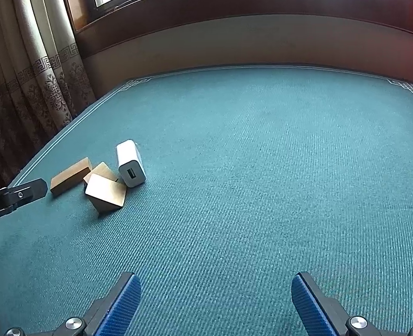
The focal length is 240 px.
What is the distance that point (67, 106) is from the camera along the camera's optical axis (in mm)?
721

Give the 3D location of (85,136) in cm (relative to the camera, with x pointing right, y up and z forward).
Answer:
(-21.2, 6.3, 37.8)

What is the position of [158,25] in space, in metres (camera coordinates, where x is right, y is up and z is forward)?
(-0.133, 0.405, 0.565)

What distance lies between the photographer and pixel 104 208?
20.7cm

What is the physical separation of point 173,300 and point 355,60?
59.0 centimetres

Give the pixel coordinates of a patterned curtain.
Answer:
(24, 55)

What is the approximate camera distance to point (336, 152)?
21.2cm

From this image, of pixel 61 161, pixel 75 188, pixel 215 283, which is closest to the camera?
pixel 215 283

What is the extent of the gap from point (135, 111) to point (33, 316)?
0.35m

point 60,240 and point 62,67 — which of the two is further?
point 62,67

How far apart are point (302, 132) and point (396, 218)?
14.1 cm

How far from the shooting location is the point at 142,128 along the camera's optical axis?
0.34 meters

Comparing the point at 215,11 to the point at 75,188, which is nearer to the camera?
the point at 75,188

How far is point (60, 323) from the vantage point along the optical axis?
125 mm

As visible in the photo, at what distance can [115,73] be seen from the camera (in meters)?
0.70

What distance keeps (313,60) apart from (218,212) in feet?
1.60

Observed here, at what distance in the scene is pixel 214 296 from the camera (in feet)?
0.42

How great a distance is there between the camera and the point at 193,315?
0.396ft
